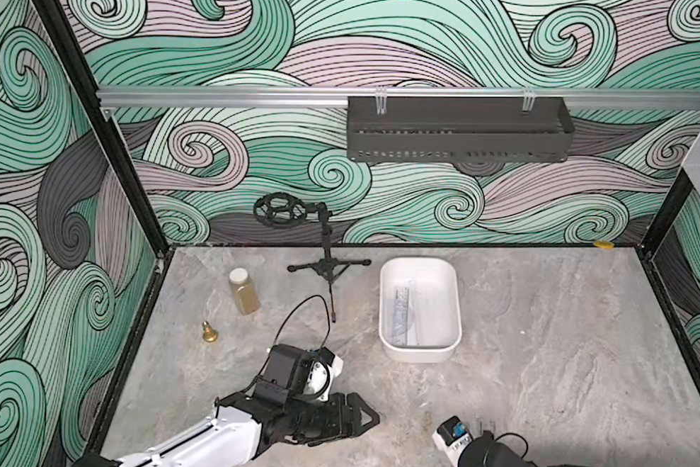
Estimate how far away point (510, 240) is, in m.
1.27
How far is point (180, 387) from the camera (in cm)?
100.2
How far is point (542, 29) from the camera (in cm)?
89.6
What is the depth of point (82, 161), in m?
0.97
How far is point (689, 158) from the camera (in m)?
0.96
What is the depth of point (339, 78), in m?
0.97
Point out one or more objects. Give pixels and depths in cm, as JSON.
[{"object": "white plastic storage box", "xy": [421, 297], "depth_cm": 113.6}, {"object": "clear semicircle protractor", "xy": [402, 312], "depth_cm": 110.7}, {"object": "black tripod headphone stand", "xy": [281, 210], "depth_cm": 95.5}, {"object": "spice jar with white lid", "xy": [247, 302], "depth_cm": 108.7}]
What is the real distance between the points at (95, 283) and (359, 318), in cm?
52.7
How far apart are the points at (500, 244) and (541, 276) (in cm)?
14.0
